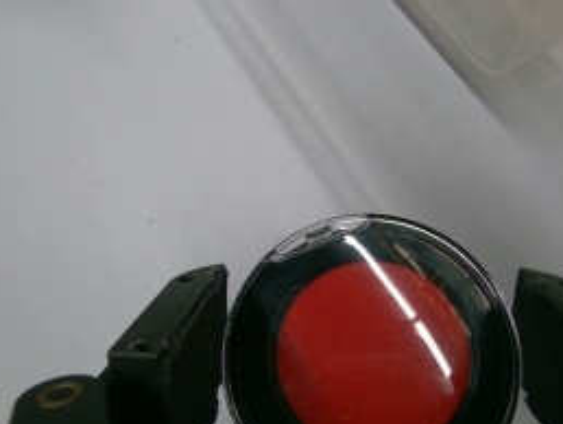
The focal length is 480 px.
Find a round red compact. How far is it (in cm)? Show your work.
Position in the image: (372, 348)
Opposite edges: (228, 328), (516, 400)
Size in pixels = √((516 − 228)² + (400 − 328)²) = 297 px
True size ≈ 5.1 cm
Distance from the camera = focal length × true size ÷ size in pixels = 480 × 5.1 ÷ 297 = 8.2 cm
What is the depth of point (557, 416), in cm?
8.0
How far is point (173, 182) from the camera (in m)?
0.16
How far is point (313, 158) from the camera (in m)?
0.16
